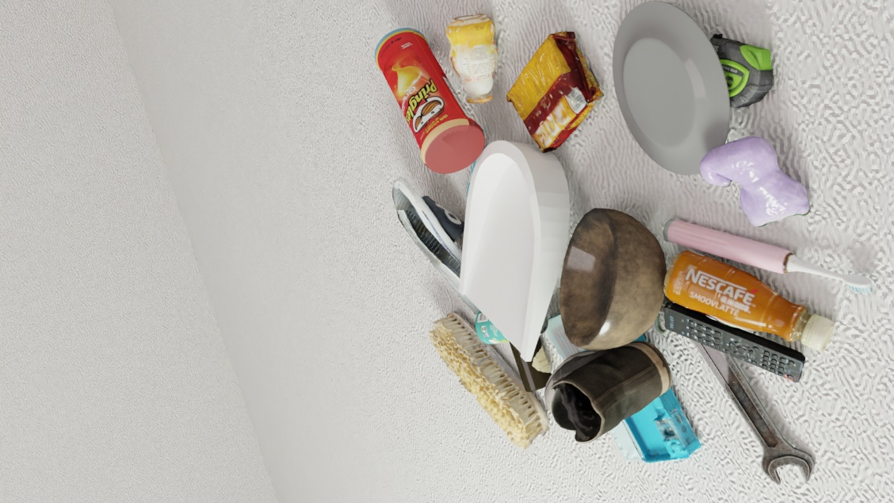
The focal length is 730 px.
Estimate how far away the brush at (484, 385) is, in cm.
120.6
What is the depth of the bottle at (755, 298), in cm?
74.2
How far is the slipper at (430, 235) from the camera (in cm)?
114.5
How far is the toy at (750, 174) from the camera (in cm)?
68.7
